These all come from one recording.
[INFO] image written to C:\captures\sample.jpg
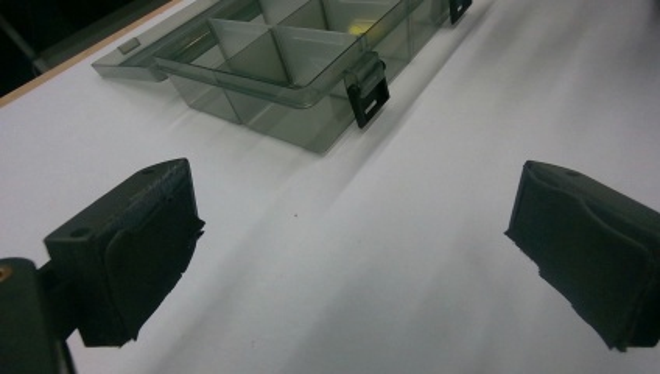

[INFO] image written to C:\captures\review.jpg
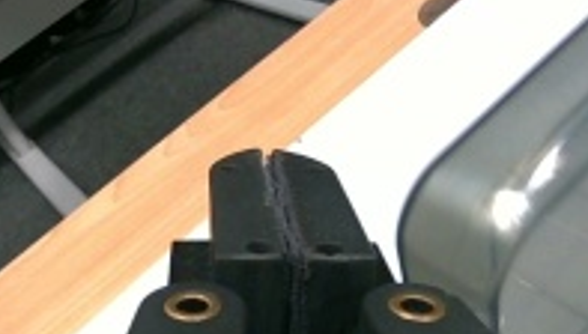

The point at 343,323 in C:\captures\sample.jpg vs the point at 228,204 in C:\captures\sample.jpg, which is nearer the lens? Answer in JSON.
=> {"value": "point at 343,323 in C:\\captures\\sample.jpg"}
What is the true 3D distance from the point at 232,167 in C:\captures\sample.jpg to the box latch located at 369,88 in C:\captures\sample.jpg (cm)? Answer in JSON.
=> {"value_cm": 8.6}
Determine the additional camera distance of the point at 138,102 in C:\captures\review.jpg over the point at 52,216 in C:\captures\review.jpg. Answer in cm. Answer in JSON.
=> {"value_cm": 22.5}
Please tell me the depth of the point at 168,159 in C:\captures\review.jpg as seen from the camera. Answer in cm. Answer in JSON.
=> {"value_cm": 38.7}
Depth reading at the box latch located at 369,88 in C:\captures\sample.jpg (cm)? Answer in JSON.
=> {"value_cm": 16.9}
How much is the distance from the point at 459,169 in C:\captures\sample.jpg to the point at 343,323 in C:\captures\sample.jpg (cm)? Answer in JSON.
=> {"value_cm": 8.6}
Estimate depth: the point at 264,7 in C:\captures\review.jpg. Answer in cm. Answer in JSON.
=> {"value_cm": 176.1}
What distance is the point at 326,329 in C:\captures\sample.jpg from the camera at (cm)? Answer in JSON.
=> {"value_cm": 12.0}
